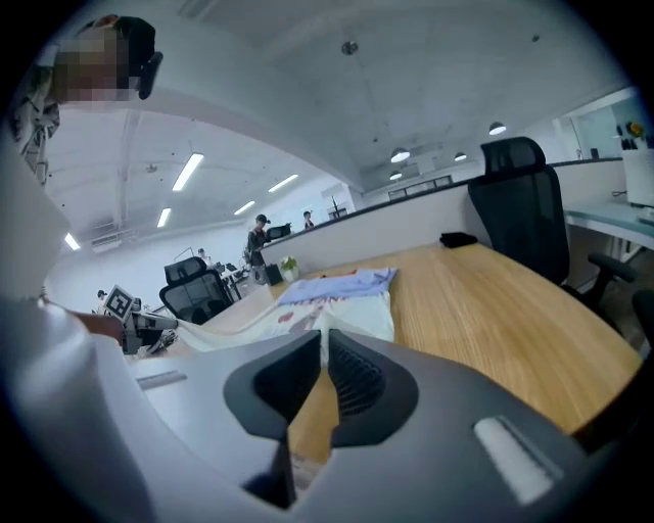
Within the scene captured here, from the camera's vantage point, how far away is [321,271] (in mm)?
901

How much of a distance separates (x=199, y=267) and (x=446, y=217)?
1.701m

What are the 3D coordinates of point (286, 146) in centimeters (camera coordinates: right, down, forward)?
(-52.9, -141.9, 173.1)

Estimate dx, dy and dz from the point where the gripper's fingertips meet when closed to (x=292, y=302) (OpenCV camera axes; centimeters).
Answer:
(-12.1, 12.2, 44.3)

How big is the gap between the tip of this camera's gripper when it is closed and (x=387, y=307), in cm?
27.2

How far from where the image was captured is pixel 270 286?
3.046 ft

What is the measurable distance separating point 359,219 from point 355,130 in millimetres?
4051

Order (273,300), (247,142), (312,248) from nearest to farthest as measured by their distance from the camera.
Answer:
(273,300), (312,248), (247,142)

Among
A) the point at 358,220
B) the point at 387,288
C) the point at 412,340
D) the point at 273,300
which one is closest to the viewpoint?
the point at 412,340

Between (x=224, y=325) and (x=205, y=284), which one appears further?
(x=205, y=284)

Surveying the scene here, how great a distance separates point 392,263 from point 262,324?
558 mm

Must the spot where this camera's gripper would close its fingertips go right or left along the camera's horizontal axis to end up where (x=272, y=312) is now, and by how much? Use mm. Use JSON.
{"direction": "left", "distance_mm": 192}

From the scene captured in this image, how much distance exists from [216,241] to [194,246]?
0.887 metres

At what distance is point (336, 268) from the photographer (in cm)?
85.7

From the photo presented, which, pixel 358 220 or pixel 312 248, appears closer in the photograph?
pixel 358 220

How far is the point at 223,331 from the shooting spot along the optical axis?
0.481 m

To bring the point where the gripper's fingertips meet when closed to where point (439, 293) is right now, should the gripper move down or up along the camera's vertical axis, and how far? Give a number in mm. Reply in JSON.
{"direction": "down", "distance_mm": 39}

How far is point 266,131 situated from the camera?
1294 millimetres

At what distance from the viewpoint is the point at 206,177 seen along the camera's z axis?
340.7cm

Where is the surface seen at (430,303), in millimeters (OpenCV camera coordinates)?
(231, 108, 299)

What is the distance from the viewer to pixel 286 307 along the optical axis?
0.526 metres

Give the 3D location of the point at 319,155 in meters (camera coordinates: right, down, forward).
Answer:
(-0.139, -1.738, 2.414)

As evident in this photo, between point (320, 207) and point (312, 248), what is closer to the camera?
point (312, 248)

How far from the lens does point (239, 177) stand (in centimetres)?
424.4

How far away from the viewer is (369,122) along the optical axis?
3.091m

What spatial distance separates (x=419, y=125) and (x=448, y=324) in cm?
565.7

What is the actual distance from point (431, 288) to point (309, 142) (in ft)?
8.647
